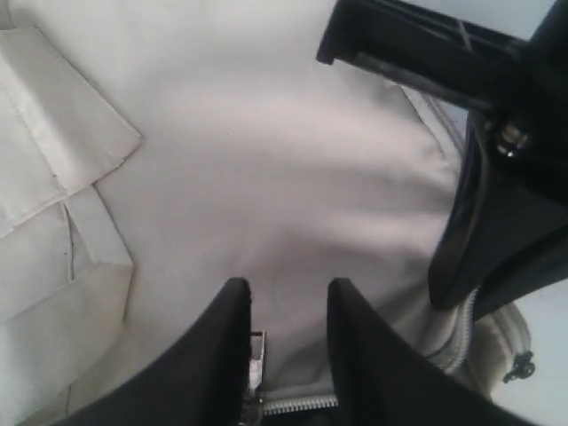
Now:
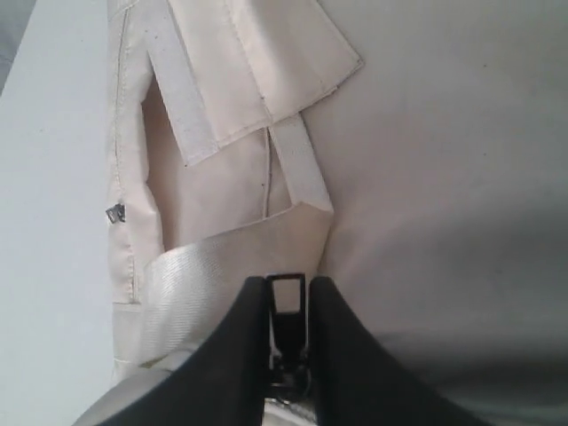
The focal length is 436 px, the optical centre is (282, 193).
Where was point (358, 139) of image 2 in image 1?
[147, 201]
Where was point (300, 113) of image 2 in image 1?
[93, 184]
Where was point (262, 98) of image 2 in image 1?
[54, 175]
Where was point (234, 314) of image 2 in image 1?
on the gripper
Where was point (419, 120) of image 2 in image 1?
[193, 179]
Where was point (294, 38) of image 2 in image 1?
[80, 123]
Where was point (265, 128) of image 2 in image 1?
[61, 202]
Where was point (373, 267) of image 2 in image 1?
[171, 305]
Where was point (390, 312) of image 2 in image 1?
hidden
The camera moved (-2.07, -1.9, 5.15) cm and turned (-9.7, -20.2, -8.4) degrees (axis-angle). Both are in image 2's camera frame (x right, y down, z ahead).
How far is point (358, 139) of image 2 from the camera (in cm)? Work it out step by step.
Same point in image 1: (147, 201)
Lens distortion: small
Without the rotation = (147, 201) rotated by (9.7, 20.2, 8.4) degrees = (310, 119)
Shift in x = 310 - 358 = -48 px
Pixels from centre = 310 - 282 = 28 px
Depth = (focal length · move right - pixels from centre · move ahead) / shift = (436 · (-2.07) - 28 · 5.15) / (-48) = (-902.52 - 144.2) / (-48) = -1046.72 / (-48) = 21.8 cm
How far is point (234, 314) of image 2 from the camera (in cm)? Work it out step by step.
Same point in image 1: it moves with the camera, so can't triangulate
Depth ≈ 9.4 cm
